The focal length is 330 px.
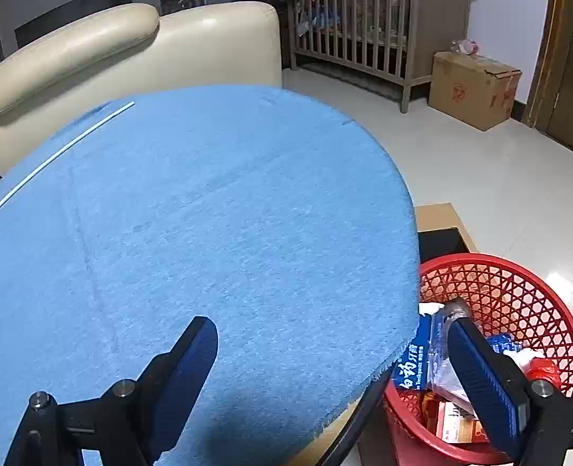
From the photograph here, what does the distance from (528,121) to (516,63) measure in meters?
0.41

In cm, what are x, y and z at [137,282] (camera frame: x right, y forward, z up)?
(-15.1, 30.3, -4.9)

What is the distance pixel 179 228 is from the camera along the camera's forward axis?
352mm

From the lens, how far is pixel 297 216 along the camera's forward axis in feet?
1.13

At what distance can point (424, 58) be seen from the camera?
165.3 cm

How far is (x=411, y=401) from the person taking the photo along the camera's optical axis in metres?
0.31

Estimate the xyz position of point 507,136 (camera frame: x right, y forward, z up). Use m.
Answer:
(1.337, 1.610, 0.608)

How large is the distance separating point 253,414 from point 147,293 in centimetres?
15.4

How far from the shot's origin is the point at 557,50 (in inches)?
49.26

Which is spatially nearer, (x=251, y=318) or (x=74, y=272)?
(x=251, y=318)

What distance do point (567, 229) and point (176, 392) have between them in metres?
1.58

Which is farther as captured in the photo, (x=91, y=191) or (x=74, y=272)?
(x=91, y=191)

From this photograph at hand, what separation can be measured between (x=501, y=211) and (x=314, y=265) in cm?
124.2

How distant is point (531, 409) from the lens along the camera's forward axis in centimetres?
5.7

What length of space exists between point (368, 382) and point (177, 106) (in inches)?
24.87

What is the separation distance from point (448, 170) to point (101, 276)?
1.49 meters

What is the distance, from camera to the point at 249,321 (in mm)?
261

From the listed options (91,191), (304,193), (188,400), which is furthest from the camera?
(91,191)

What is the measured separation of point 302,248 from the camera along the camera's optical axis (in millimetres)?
312

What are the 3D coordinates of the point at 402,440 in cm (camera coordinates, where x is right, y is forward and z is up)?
(12.6, 30.5, -24.1)

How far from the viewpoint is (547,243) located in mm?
1010

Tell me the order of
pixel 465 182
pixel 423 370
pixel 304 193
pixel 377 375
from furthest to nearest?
pixel 465 182 → pixel 304 193 → pixel 423 370 → pixel 377 375

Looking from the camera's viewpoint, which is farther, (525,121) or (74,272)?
(525,121)
